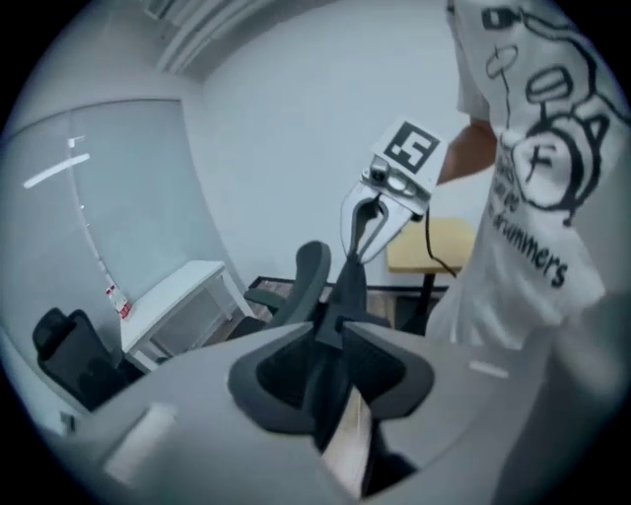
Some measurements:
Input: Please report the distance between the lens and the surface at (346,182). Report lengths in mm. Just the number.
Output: 1004
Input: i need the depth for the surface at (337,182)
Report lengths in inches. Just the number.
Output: 40.3
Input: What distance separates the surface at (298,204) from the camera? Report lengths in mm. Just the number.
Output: 1188
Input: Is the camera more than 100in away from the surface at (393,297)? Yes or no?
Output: no
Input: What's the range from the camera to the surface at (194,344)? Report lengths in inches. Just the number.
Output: 41.1
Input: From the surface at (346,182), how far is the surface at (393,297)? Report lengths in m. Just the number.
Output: 1.124
